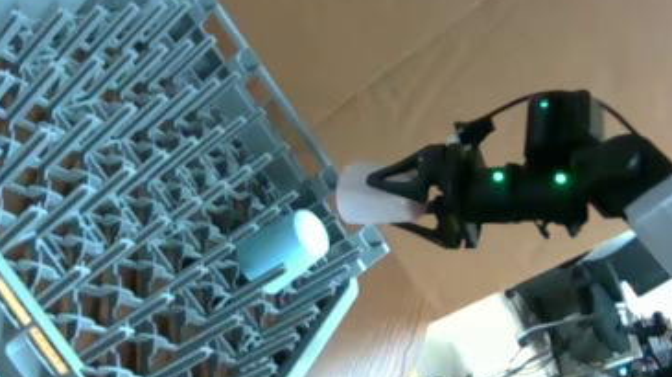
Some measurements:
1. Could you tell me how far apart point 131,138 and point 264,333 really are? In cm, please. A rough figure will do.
About 26 cm
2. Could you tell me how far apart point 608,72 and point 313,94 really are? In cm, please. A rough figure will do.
About 44 cm
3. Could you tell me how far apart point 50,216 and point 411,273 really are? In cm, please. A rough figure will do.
About 69 cm
